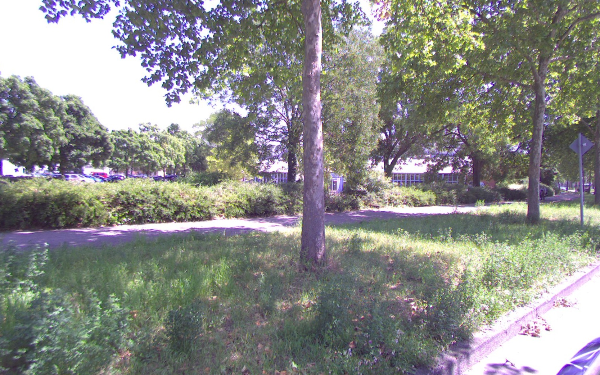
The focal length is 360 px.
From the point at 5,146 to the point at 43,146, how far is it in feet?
9.30

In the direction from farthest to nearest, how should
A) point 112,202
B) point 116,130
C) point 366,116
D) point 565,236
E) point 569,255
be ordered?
point 116,130 > point 366,116 > point 112,202 > point 565,236 > point 569,255

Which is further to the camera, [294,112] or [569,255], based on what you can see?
[294,112]

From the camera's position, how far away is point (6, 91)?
27449 mm

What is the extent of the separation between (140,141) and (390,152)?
3767cm

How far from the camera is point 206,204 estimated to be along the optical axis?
484 inches

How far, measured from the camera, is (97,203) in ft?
33.8

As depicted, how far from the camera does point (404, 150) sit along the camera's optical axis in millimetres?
33576

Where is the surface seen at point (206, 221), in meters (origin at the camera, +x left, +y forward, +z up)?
(3.16, 12.01, -1.10)

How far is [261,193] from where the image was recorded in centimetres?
1419

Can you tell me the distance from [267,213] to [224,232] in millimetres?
4594

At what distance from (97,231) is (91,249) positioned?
333 centimetres

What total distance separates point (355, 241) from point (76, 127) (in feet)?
121

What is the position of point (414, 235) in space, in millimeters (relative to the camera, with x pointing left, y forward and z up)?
(-2761, 8692, -1109)

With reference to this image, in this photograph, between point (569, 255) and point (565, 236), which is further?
point (565, 236)

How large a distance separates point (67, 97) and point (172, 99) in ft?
122

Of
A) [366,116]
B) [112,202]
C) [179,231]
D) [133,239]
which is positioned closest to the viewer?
[133,239]

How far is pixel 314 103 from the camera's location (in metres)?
5.58

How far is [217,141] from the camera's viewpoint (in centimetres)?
2334

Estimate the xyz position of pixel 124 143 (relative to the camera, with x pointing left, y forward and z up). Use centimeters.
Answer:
(2572, 5172, 624)

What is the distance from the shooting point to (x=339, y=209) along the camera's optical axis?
17189 mm

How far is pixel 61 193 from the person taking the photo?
970 centimetres

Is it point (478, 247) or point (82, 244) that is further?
point (478, 247)
